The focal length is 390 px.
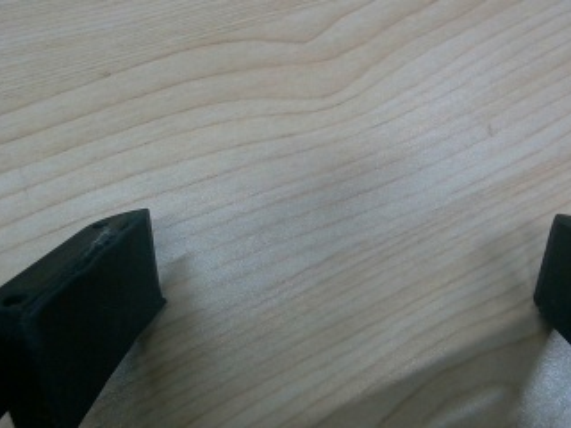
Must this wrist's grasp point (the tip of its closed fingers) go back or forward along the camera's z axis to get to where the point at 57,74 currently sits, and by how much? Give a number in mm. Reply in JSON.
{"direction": "forward", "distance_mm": 18}

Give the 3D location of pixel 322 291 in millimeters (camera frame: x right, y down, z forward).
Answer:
(9, 19, 97)

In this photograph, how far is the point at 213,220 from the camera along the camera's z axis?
0.349 feet

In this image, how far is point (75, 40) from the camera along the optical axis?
137 mm

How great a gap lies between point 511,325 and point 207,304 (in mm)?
74

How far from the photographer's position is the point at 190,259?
0.102m

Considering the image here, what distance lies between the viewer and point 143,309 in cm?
8.0

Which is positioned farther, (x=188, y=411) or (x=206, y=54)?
(x=206, y=54)

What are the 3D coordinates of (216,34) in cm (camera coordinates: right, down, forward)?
(-2.4, -6.2, 13.5)

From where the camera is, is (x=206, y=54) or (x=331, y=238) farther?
(x=206, y=54)

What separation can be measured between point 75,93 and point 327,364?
112 mm

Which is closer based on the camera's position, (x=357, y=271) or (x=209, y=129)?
(x=357, y=271)

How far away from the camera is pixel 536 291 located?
0.299 ft

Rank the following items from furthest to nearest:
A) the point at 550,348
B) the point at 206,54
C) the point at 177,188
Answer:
the point at 206,54 > the point at 177,188 > the point at 550,348

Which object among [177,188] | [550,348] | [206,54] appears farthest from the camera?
[206,54]

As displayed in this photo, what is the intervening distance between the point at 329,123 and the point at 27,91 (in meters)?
0.097

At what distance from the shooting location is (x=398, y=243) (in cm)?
10.0

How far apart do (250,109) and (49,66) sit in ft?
0.230

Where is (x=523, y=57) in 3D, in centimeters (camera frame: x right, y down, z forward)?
(8.0, -5.3, 12.5)

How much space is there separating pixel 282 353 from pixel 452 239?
2.07 inches

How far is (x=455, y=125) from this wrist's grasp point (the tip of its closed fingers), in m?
0.049

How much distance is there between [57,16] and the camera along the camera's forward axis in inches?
5.60

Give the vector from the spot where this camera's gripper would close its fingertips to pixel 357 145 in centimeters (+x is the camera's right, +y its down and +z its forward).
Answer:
(0.4, -2.8, 0.1)

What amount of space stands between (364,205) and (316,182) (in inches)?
0.59

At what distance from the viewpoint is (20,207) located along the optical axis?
0.112 meters

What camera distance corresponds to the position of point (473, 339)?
0.089 meters

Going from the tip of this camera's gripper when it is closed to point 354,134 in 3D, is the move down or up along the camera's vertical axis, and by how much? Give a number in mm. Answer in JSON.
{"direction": "up", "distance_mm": 31}
